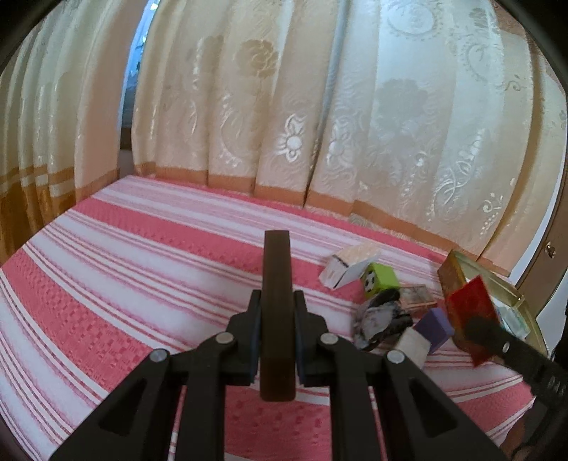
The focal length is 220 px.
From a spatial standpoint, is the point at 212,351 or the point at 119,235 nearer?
the point at 212,351

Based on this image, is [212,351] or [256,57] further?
[256,57]

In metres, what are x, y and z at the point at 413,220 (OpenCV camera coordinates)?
(0.281, -0.045, 0.387)

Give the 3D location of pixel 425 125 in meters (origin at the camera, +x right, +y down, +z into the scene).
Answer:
(0.257, -0.205, 0.272)

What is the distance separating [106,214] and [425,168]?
0.547 meters

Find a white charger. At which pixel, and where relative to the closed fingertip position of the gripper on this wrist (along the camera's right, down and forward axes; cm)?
[412, 349], offset (12.5, 6.5, 2.4)

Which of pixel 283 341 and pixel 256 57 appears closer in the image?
pixel 283 341

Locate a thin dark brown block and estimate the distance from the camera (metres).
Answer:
(277, 284), 0.112 metres

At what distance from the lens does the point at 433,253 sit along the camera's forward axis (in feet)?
1.288

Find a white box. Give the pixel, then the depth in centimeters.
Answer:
(350, 268), 21.8 centimeters

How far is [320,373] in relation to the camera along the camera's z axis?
0.213 feet

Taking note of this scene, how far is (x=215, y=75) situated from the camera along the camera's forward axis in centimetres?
27.7

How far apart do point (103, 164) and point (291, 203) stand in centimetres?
39.5

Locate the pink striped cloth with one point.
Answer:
(142, 266)

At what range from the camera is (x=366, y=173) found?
0.378 meters

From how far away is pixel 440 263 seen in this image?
0.362m

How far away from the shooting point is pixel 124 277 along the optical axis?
0.590ft

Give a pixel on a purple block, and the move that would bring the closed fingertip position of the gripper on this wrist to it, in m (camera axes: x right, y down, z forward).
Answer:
(435, 328), offset (0.163, 0.054, 0.037)

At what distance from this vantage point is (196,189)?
1.268 ft

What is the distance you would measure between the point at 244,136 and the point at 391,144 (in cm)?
26.6

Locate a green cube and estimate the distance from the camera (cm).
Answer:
[380, 280], 21.9 cm

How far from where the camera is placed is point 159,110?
316 millimetres

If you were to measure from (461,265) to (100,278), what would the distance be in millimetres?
491
